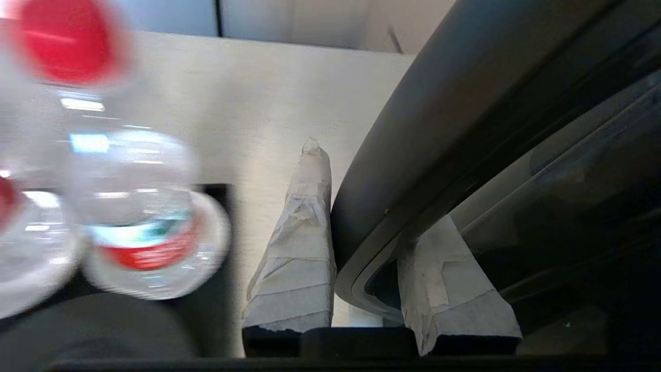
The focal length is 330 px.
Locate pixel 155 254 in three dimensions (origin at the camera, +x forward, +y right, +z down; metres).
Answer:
(0.198, -0.106, 0.040)

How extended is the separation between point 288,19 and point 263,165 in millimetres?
1587

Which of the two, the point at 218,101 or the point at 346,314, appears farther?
the point at 218,101

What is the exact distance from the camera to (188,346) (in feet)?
0.73

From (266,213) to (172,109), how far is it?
168mm

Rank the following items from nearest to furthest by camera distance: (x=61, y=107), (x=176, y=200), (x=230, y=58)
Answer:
1. (x=176, y=200)
2. (x=61, y=107)
3. (x=230, y=58)

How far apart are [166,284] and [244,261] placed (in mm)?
61

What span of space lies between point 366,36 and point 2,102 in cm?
152.6

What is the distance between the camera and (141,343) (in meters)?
0.22

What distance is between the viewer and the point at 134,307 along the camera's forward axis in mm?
231

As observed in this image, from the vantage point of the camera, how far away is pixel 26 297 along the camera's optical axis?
0.23 meters

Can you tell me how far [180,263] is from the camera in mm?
259

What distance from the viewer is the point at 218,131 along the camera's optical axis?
1.184 ft

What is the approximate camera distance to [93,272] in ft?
0.80

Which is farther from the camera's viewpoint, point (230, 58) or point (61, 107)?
point (230, 58)

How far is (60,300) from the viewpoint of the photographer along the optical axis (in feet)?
0.75

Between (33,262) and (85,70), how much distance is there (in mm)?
148

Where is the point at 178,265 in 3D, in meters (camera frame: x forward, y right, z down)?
(0.258, -0.121, 0.061)

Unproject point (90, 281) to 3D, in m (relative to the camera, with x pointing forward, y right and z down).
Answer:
(0.241, -0.178, 0.069)

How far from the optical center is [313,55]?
1.563 feet

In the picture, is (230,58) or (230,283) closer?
(230,283)

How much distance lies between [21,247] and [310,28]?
175.4 centimetres

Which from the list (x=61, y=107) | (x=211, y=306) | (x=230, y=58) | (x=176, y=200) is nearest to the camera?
(x=176, y=200)
